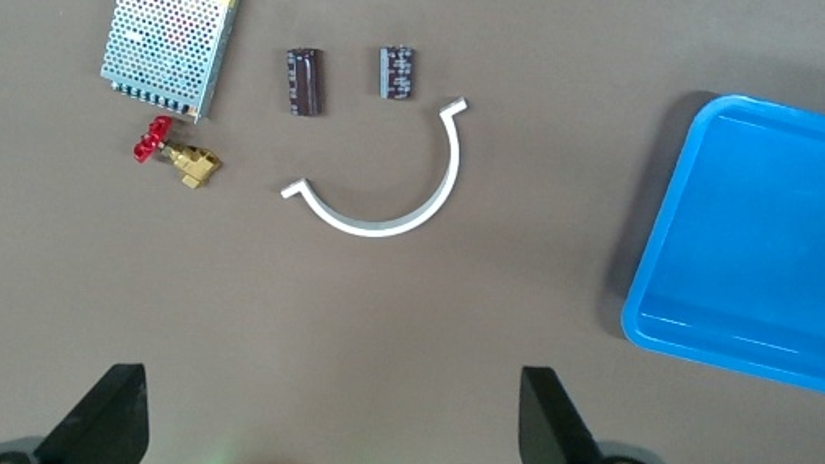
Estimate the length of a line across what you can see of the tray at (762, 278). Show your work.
Actual span ~ 26.4 cm
Opposite edges: (752, 373), (817, 115)
Span in pixels = sqrt((817 - 752)**2 + (373 - 115)**2) = 266 px
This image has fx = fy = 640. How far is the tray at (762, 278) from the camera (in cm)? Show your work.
Depth = focal length * actual span / span in pixels = 640 * 26.4 / 266 = 63.5 cm
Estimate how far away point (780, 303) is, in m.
0.65
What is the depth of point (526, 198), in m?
0.64
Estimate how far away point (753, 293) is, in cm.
64.6
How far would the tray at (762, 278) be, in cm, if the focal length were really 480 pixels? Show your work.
Depth = focal length * actual span / span in pixels = 480 * 26.4 / 266 = 47.6 cm
